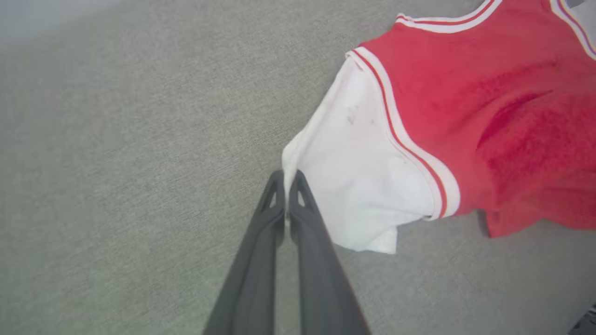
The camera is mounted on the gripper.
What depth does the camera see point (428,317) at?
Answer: 158 millimeters.
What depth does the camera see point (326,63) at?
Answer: 206 millimeters.
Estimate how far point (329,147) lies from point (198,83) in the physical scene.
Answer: 125 millimeters.
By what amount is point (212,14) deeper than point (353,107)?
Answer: 37 millimeters.
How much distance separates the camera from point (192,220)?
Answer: 160 millimeters.
